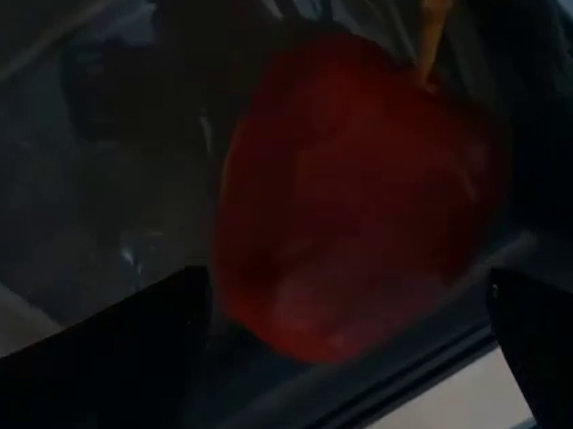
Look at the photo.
Range to the red apple near (357, 197)?
(A) 0.052 m
(B) 0.096 m
B
Could you tell me whether the red apple near (357, 197) would fit into a gap 0.2 m wide?
(A) No
(B) Yes
B
